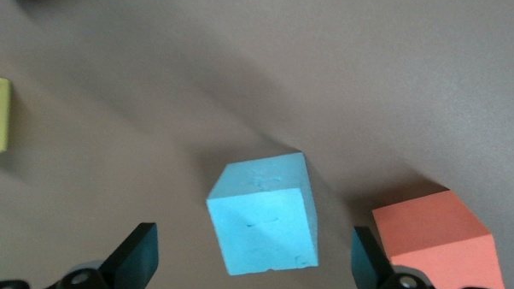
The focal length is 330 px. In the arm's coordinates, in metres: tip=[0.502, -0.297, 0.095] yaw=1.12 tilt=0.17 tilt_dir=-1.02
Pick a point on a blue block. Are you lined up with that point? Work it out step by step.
Blue block: at (260, 205)
Spot straight below the gripper: (265, 201)
Offset right in the image ≈ -0.003 m
Offset up in the image ≈ -0.003 m
Image right, in the arm's axes = (cos(yaw), sin(yaw)) = (cos(1.12), sin(1.12)) = (0.436, 0.900)
Image up, in the arm's axes = (-sin(yaw), cos(yaw)) = (-0.900, 0.436)
Move = offset right × image right + offset up × image up = -0.003 × (0.436, 0.900) + (-0.003) × (-0.900, 0.436) = (0.001, -0.004) m
Target = tip + move = (0.502, -0.297) + (0.001, -0.004) = (0.503, -0.301) m
Length of the move = √(0.001² + (-0.004)²) = 0.004 m
Lined up (within 0.02 m)? 0.004 < 0.02, so yes
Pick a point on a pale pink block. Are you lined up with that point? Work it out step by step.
Pale pink block: at (431, 233)
Spot straight below the gripper: (265, 201)
Offset right in the image ≈ 0.107 m
Offset up in the image ≈ -0.027 m
Image right, in the arm's axes = (cos(yaw), sin(yaw)) = (cos(1.12), sin(1.12)) = (0.436, 0.900)
Image up, in the arm's axes = (-sin(yaw), cos(yaw)) = (-0.900, 0.436)
Move = offset right × image right + offset up × image up = 0.107 × (0.436, 0.900) + (-0.027) × (-0.900, 0.436) = (0.071, 0.085) m
Target = tip + move = (0.502, -0.297) + (0.071, 0.085) = (0.573, -0.212) m
Length of the move = √(0.071² + 0.085²) = 0.111 m
Lined up (within 0.02 m)? 0.111 ≥ 0.02, so no
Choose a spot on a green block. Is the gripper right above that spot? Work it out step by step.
Green block: at (4, 83)
Spot straight below the gripper: (265, 201)
Offset right in the image ≈ -0.218 m
Offset up in the image ≈ 0.069 m
Image right, in the arm's axes = (cos(yaw), sin(yaw)) = (cos(1.12), sin(1.12)) = (0.436, 0.900)
Image up, in the arm's axes = (-sin(yaw), cos(yaw)) = (-0.900, 0.436)
Move = offset right × image right + offset up × image up = -0.218 × (0.436, 0.900) + 0.069 × (-0.900, 0.436) = (-0.157, -0.166) m
Target = tip + move = (0.502, -0.297) + (-0.157, -0.166) = (0.345, -0.463) m
Length of the move = √((-0.157)² + (-0.166)²) = 0.228 m
Lined up (within 0.02 m)? 0.228 ≥ 0.02, so no
